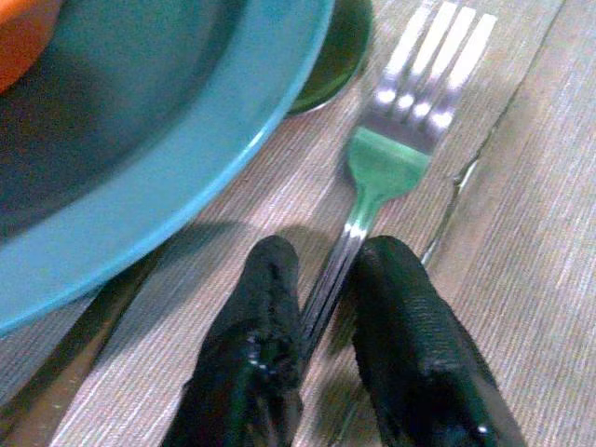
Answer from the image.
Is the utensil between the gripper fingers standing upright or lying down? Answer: It is lying down at a slant along the surface.
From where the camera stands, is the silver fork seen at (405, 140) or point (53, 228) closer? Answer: point (53, 228)
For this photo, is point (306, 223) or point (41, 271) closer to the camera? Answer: point (41, 271)
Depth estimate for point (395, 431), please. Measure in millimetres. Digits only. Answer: 63
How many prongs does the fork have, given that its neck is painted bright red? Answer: Four, but its neck looks green, not red.
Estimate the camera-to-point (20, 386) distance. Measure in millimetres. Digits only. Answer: 93
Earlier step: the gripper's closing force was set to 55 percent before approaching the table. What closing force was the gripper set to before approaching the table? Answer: The closing force was set to 55 percent.
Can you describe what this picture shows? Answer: A dark two-fingered gripper is positioned around the handle of a fork on a wooden surface, beside a blue dish with something orange in it.
